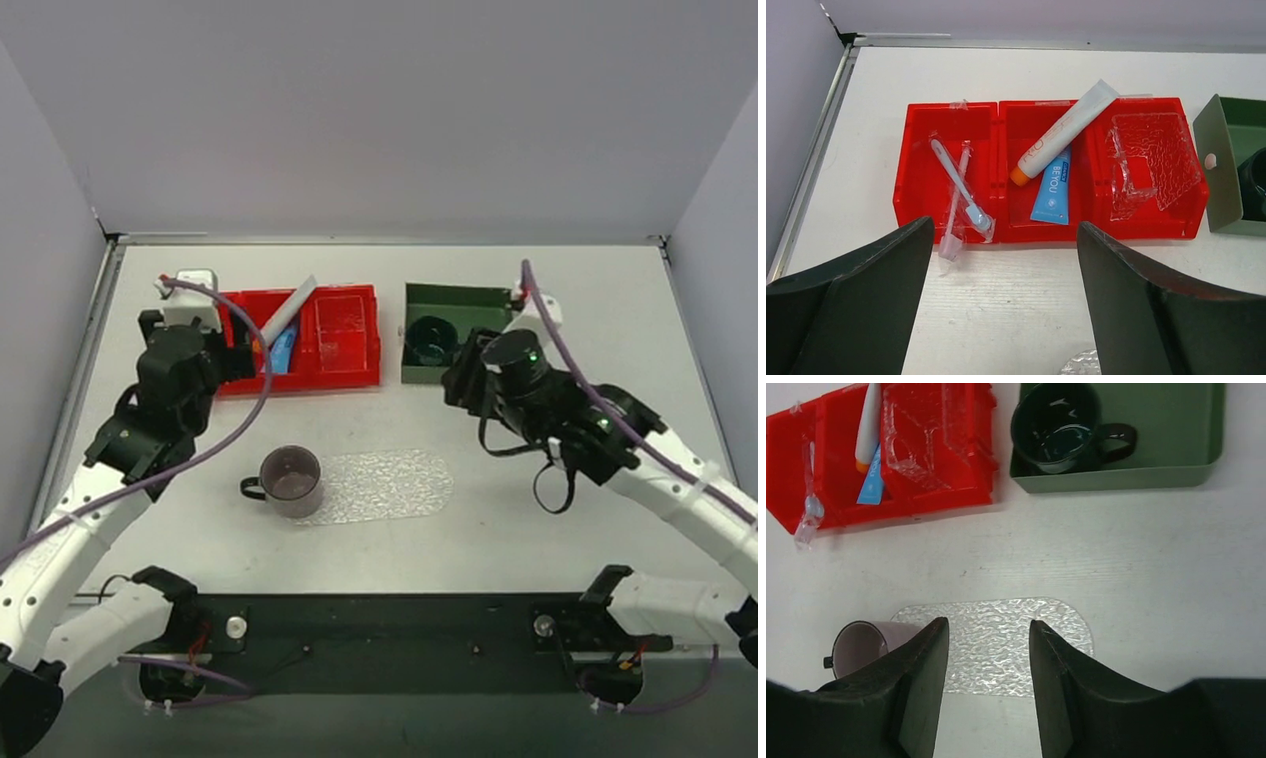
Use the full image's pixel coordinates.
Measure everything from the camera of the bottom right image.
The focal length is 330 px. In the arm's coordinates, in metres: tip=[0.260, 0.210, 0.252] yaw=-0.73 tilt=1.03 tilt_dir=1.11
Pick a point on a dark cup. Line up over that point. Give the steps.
Dark cup: pixel (1057, 425)
Spot straight below the gripper: (1081, 623)
Error right in the image ≈ -0.016 m
Error up in the image ≈ 0.226 m
Image right, in the arm's axes = (cos(yaw), sin(yaw)) = (cos(-0.73), sin(-0.73)) = (0.745, -0.667)
Image up, in the arm's axes = (-sin(yaw), cos(yaw)) = (0.667, 0.745)
Move = error right × image right + error up × image up = -0.016 × (0.745, -0.667) + 0.226 × (0.667, 0.745) = (0.139, 0.179) m
Target = tip + move = (0.260, 0.210) + (0.139, 0.179) = (0.399, 0.389) m
Length of the move = √(0.139² + 0.179²) = 0.227 m
Lined up to begin with (within 0.02 m)? 0.227 ≥ 0.02, so no
